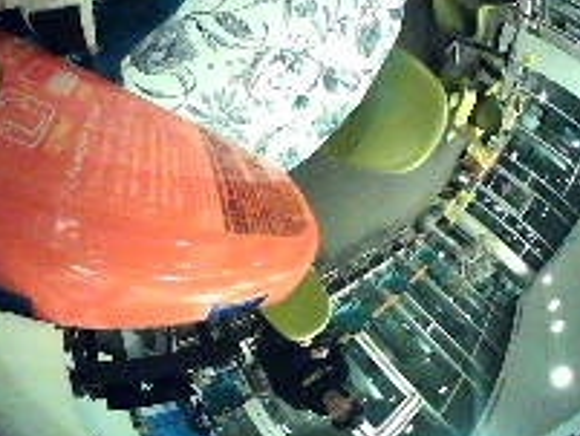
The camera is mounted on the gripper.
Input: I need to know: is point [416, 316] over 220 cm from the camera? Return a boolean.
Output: True
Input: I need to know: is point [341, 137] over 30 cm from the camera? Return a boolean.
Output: True
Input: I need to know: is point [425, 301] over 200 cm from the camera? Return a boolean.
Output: True
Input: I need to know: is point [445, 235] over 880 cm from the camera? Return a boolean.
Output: False
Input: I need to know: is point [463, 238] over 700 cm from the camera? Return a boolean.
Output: False
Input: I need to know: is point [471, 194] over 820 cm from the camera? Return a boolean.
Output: False
